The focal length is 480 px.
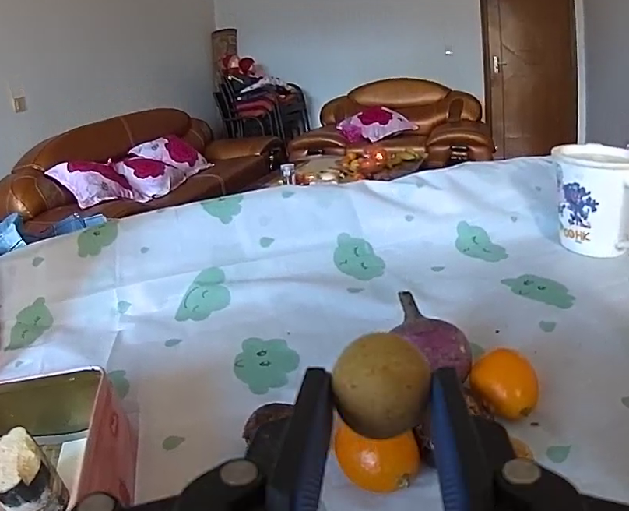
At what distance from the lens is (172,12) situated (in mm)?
3721

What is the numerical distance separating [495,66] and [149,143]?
9.844 ft

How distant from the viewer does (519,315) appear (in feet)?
1.036

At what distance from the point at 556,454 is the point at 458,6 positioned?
4387 mm

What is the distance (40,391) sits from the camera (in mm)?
236

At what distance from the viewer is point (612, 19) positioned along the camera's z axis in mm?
2785

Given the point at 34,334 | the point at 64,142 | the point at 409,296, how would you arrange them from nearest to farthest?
the point at 409,296 < the point at 34,334 < the point at 64,142

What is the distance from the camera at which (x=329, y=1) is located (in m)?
4.021

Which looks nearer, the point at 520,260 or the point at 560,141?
the point at 520,260

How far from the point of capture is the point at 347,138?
138.07 inches

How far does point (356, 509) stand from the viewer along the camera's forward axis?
189mm

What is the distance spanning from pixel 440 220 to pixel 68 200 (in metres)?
2.309

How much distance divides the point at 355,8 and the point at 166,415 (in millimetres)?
4425

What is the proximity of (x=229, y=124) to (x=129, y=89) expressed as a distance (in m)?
1.030

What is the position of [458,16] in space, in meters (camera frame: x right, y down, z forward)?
(1.236, -2.164, 3.759)

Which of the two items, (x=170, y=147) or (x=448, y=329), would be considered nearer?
(x=448, y=329)

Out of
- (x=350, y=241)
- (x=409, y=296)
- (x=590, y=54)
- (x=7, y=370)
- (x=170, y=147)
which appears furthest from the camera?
(x=590, y=54)

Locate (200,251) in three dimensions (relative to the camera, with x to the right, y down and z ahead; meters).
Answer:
(-0.108, -0.003, 0.440)

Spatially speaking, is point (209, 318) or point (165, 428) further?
point (209, 318)

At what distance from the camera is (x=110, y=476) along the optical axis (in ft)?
0.616

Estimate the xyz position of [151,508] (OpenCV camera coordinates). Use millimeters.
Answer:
(-31, 45, 75)

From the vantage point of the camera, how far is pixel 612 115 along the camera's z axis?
122.86 inches

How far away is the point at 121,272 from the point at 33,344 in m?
0.109
